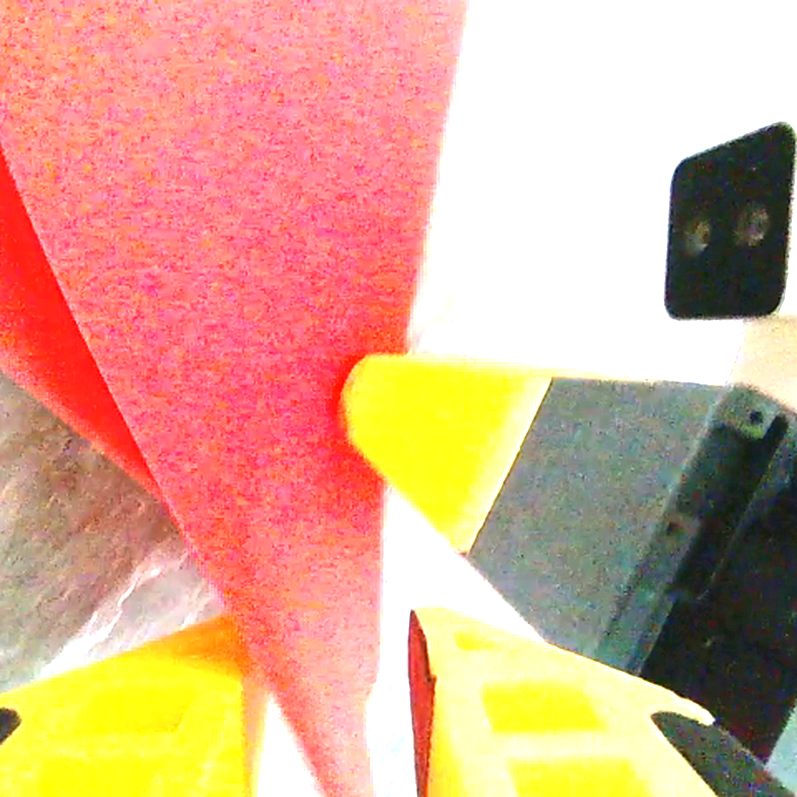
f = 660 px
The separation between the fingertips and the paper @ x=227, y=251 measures 60 millimeters.
